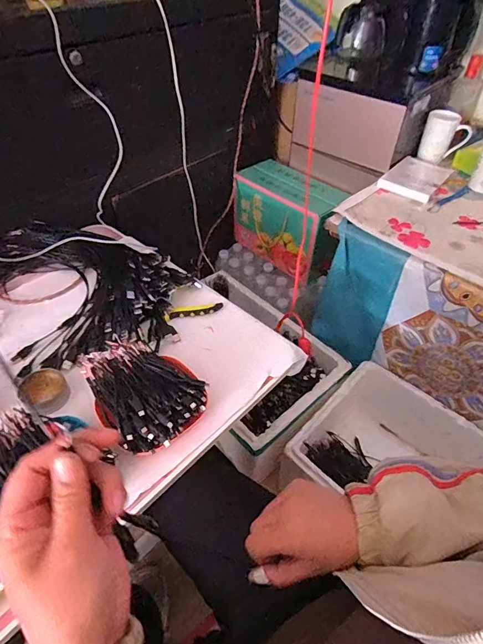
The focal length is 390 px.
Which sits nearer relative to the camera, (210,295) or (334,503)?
(334,503)

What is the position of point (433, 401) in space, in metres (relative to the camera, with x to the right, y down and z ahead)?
(0.446, 0.184, 0.904)

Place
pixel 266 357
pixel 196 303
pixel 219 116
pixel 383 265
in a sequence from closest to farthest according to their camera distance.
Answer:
pixel 266 357 < pixel 196 303 < pixel 383 265 < pixel 219 116

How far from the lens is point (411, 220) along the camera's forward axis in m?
0.860

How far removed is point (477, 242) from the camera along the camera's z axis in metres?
0.814

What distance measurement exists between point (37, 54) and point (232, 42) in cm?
48.5

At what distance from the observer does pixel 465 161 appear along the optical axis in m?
0.995

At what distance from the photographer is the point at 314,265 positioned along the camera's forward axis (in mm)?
1185

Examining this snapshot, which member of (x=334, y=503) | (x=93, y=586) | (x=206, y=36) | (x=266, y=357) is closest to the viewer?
(x=93, y=586)

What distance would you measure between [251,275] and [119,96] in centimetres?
57.6

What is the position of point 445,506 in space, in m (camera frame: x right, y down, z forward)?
(0.183, 0.166, 0.350)

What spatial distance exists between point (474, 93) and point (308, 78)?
1.450 feet

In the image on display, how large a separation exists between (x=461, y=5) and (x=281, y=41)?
0.468 metres

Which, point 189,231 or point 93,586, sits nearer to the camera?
point 93,586

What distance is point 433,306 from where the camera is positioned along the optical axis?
0.786 m

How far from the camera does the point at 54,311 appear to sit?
2.286 feet

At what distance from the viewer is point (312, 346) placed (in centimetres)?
101.7

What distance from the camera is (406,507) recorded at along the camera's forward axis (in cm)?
34.2

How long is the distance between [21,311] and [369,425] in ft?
2.837

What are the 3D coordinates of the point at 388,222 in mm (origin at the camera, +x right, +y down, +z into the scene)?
(323, -219, 858)

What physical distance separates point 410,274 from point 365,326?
208 mm

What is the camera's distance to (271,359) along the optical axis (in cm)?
61.5

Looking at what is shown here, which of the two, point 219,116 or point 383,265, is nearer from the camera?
point 383,265
